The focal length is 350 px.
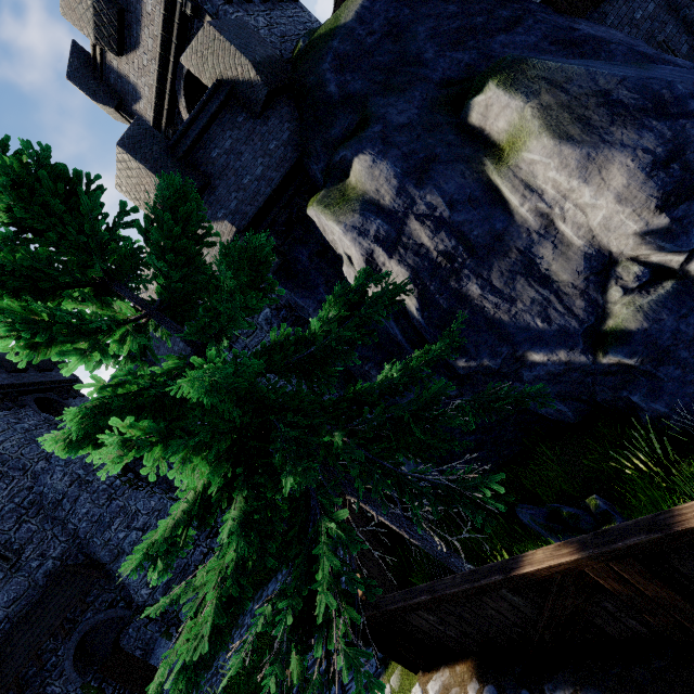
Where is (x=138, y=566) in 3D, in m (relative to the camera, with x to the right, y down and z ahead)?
(-2.02, 2.13, 3.36)

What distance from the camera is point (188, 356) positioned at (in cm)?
487

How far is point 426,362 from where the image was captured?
574cm

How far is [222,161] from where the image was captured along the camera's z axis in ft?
28.8

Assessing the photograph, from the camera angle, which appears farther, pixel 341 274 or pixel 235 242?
pixel 341 274

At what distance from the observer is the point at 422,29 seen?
26.6 ft

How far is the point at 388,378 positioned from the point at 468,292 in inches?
99.1

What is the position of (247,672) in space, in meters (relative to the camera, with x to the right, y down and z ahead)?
(-2.01, 6.60, 7.03)

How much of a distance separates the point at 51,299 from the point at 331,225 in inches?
204

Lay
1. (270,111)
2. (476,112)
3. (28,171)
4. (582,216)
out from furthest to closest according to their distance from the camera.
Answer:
1. (270,111)
2. (476,112)
3. (582,216)
4. (28,171)

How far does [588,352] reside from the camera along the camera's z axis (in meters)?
6.00

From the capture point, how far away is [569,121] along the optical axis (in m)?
5.77

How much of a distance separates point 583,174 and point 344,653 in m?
7.33

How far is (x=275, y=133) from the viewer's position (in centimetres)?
880

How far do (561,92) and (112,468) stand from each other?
819 cm

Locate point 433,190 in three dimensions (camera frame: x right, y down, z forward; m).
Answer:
(1.71, -3.11, 6.89)

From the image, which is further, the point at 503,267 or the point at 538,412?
the point at 538,412

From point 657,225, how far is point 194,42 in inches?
401

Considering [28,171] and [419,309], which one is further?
[419,309]

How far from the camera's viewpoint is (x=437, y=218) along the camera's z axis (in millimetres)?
6805

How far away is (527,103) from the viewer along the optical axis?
6.03m

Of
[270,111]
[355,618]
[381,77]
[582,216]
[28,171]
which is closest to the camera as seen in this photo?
[355,618]

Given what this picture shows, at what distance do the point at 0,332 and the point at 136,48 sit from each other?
40.4ft
